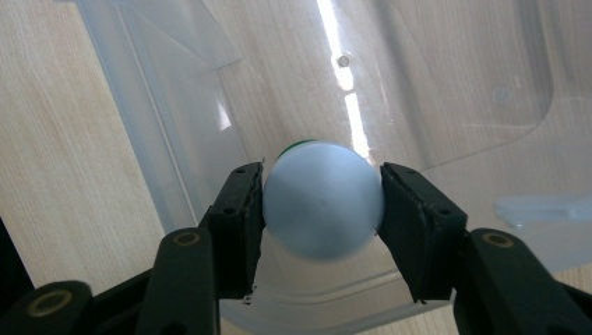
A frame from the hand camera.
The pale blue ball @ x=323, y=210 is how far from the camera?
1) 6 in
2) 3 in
2
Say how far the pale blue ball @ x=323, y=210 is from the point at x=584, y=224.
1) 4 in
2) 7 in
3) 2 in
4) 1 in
2
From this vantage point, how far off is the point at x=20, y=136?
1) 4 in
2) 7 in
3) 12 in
2
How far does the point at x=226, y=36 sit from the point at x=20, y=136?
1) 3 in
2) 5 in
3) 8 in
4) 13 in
2
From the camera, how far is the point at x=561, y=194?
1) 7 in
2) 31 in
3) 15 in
1
